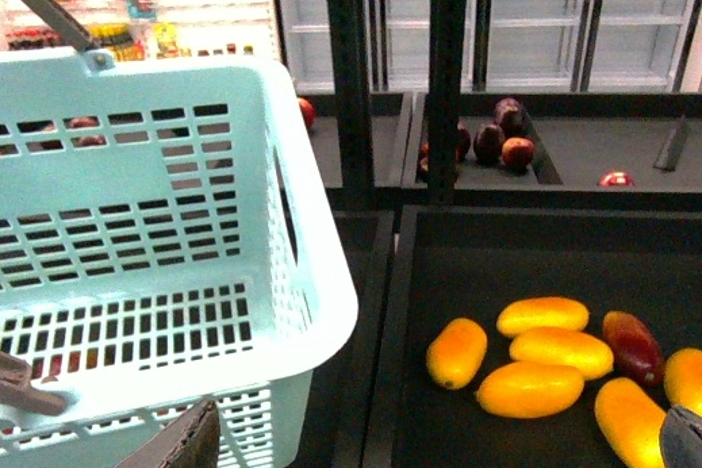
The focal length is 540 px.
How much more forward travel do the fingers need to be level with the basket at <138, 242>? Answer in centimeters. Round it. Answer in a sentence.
Measured along the approach axis, the fingertips are short of the basket at <138, 242> by 34 centimeters.
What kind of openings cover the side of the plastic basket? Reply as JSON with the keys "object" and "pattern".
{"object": "plastic basket", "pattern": "rows of rectangular slots"}
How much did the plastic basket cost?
The photo doesn't show what the basket cost, so I can't tell.
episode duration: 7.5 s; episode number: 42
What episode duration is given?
7.5 s
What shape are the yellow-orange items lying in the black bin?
They are rounded, elongated ovals.
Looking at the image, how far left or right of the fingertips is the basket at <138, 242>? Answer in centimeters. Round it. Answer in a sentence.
The off-center distance of the basket at <138, 242> from the gripper centerline is 23 centimeters to the left.
